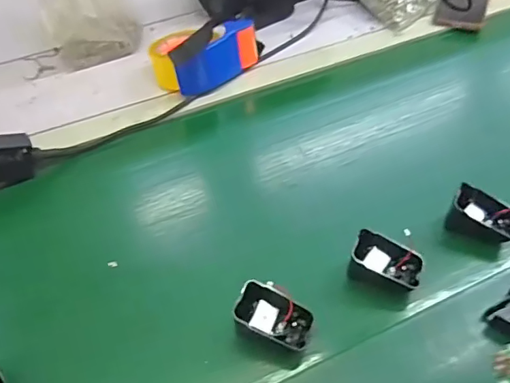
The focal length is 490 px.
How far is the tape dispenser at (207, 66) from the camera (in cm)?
74.0
